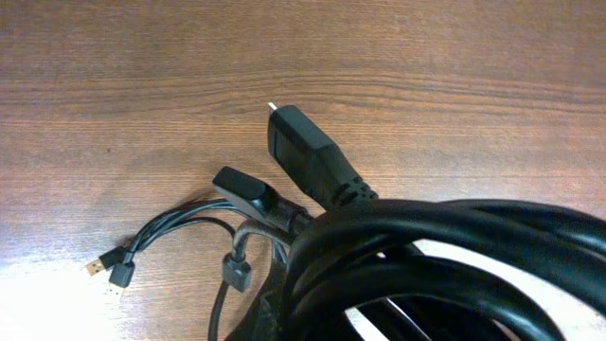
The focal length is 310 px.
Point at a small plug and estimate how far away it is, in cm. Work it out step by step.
Position in the image: (112, 257)
Opposite edges: (87, 271), (125, 251)
Apparent span = √((125 − 87)² + (271 − 251)²) = 43 px
Physical span ≈ 4.3 cm
Distance = focal length × physical span / apparent span = 310 × 4.3 / 43 = 31.0 cm
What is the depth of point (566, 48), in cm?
33.3
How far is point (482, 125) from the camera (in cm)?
32.9
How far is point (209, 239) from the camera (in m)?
0.31
